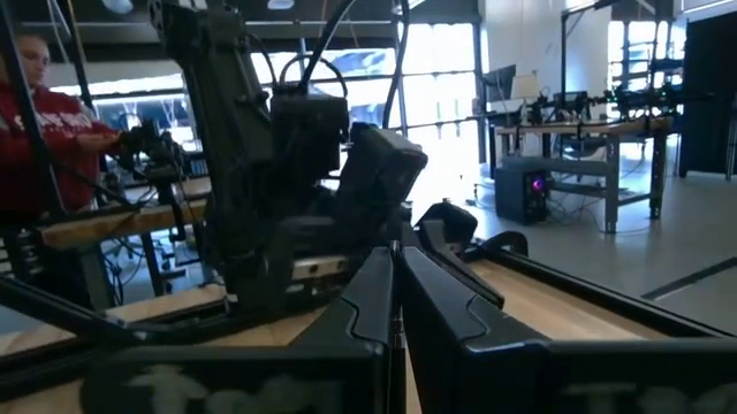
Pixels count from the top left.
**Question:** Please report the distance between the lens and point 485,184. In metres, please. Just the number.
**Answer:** 4.18

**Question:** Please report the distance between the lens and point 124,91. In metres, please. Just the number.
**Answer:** 3.63

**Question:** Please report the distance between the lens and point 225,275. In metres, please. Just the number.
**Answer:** 0.45

